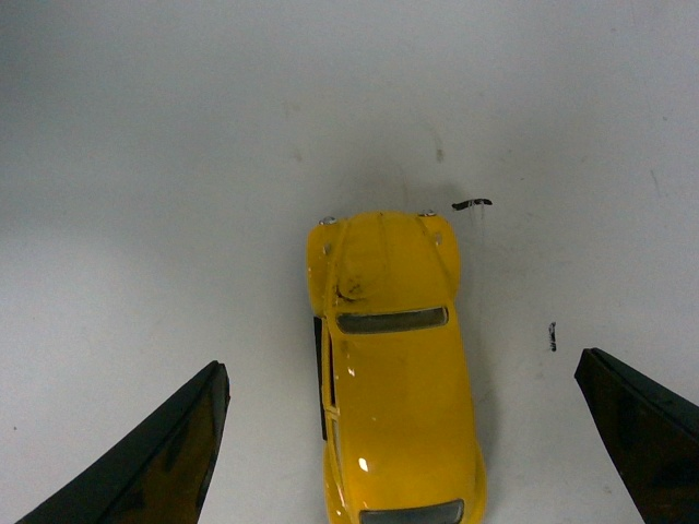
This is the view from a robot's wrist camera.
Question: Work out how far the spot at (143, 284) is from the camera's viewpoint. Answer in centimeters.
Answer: It's 14.1 centimeters away.

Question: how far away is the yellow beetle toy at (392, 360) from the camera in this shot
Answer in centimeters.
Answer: Roughly 11.0 centimeters.

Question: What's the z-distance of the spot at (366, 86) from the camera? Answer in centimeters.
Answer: Roughly 16.2 centimeters from the viewpoint.

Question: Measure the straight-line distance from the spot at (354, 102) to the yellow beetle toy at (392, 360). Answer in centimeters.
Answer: It's about 9.9 centimeters.

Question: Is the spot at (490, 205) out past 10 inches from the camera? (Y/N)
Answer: N

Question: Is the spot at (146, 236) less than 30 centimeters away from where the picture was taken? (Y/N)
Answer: Y

